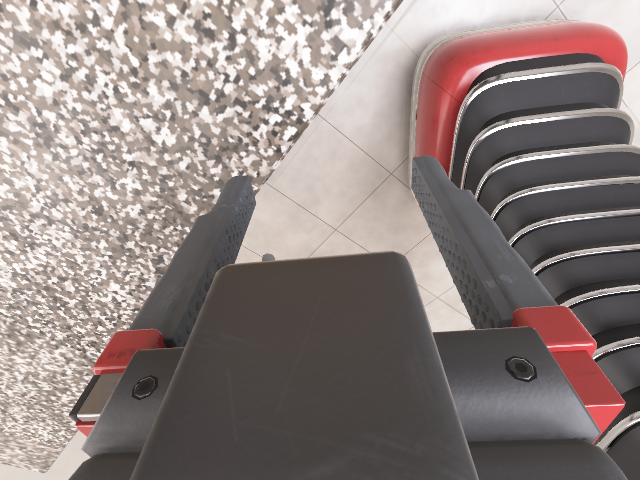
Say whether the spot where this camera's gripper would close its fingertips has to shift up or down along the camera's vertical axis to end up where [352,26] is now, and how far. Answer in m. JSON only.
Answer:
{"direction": "up", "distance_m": 0.079}

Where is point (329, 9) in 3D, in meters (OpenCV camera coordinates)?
(0.005, -0.115, 0.163)

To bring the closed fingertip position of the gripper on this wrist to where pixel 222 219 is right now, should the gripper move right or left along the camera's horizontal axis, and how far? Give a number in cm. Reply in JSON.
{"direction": "left", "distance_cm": 4.5}

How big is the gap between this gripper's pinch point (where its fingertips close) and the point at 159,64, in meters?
0.12

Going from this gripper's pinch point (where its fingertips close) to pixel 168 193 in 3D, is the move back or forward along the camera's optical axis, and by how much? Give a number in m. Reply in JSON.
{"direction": "forward", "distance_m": 0.060}

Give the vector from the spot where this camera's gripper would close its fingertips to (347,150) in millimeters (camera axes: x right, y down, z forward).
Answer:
(86, -268, 916)

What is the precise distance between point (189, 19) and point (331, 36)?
7.3 centimetres

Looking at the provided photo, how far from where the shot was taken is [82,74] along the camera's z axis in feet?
0.60

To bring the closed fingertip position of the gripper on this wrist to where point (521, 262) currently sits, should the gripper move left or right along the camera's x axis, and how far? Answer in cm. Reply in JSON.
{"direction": "right", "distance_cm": 5.0}

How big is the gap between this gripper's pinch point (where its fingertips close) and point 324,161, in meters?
0.97

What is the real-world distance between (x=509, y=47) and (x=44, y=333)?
941 millimetres

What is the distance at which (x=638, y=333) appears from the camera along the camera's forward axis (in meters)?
0.41

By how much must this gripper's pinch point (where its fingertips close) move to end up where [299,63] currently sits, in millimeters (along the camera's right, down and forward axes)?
(-17, -66, 11)

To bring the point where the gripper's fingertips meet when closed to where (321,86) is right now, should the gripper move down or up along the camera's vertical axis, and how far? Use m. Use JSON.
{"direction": "up", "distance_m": 0.057}

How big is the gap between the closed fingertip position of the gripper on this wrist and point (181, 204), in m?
0.12

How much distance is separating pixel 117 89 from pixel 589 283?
24.67 inches

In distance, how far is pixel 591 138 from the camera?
0.67 metres

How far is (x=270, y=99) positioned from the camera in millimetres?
188

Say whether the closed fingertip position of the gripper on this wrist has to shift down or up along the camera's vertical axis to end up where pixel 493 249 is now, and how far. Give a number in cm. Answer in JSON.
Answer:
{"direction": "down", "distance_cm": 3.3}

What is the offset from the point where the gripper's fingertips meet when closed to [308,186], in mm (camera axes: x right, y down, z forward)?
(-46, -161, 996)
